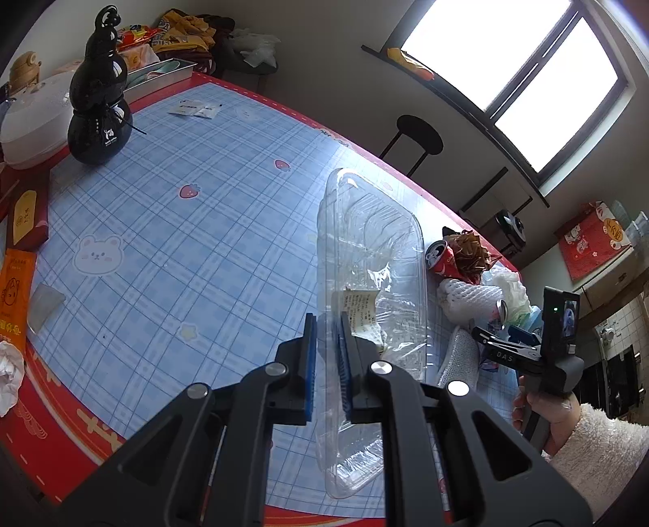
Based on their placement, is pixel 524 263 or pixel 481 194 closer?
pixel 481 194

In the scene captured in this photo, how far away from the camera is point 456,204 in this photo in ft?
4.721

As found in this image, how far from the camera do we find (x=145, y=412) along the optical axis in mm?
138

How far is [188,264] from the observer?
229 mm

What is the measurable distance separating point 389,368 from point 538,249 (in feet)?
7.422

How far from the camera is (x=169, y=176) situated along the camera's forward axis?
0.890 ft

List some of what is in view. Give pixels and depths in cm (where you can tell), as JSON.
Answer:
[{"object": "black stool", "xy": [418, 136], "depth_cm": 98.8}, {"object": "white cooker", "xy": [33, 122]}, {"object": "black gourd bottle", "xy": [99, 93]}, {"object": "clear plastic tray", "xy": [373, 260]}]

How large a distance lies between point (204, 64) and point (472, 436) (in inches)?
38.65

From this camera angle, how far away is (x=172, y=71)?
14.02 inches

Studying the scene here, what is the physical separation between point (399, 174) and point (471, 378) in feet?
1.507

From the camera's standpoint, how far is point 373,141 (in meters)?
1.218

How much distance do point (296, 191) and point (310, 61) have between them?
100.9 centimetres

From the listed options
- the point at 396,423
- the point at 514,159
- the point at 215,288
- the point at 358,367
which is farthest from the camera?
the point at 514,159

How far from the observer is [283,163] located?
1.250ft

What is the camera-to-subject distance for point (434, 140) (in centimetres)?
96.9

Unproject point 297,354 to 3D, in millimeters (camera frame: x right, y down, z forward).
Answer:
(-10, 34, 86)

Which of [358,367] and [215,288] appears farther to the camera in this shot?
[215,288]

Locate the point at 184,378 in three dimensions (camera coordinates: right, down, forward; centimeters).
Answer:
(-12.1, 10.2, 17.3)
